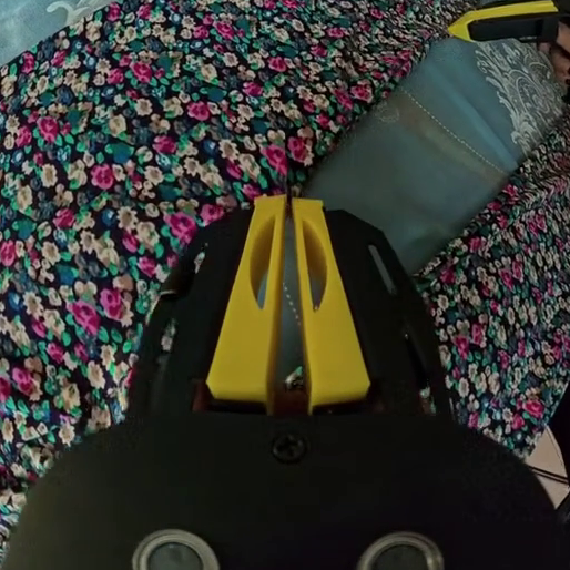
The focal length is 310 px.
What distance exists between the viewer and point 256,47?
0.659 feet

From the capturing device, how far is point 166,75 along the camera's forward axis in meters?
0.19

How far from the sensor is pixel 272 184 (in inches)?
7.89

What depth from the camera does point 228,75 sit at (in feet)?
0.65

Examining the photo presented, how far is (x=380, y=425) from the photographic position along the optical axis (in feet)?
0.19
